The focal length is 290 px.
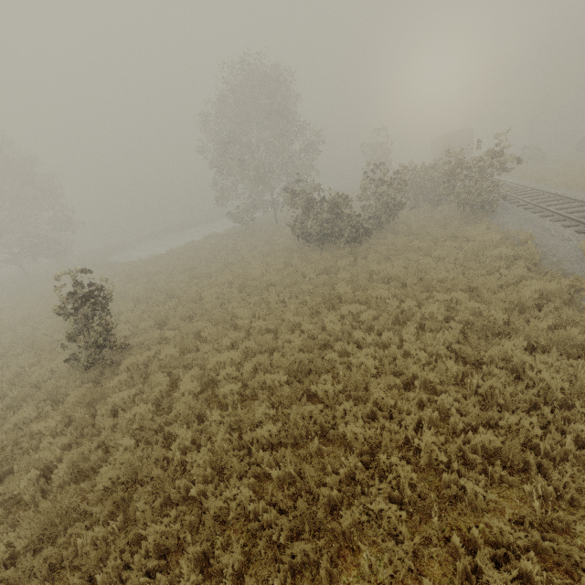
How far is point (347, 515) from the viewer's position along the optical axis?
4.19 meters

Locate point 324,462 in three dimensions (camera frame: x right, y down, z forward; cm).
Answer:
(56, 303, 523)

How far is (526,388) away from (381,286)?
6.07m

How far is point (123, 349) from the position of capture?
1054 cm

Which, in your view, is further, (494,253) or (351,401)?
(494,253)

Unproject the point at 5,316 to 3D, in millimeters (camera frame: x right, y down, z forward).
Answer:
(-19103, 1610, 19438)

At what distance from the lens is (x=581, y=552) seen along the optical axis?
3.52 m

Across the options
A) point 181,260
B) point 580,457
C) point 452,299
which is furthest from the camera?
point 181,260

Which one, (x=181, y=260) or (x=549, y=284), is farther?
(x=181, y=260)

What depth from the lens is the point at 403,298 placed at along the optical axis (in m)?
9.55

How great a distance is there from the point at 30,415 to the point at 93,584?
5.50m

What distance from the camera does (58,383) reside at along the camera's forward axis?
919cm

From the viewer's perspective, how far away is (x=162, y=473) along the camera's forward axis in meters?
5.20

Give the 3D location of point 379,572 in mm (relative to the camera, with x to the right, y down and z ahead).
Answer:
(1114, 3577, 3734)

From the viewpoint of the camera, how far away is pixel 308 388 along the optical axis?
6699 millimetres

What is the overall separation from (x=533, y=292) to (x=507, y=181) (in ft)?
65.7

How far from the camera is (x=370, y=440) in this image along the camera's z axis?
5.14 meters

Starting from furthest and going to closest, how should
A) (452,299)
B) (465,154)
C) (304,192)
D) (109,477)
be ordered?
(465,154) → (304,192) → (452,299) → (109,477)

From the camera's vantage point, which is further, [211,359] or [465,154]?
[465,154]

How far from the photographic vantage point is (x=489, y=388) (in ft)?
19.7
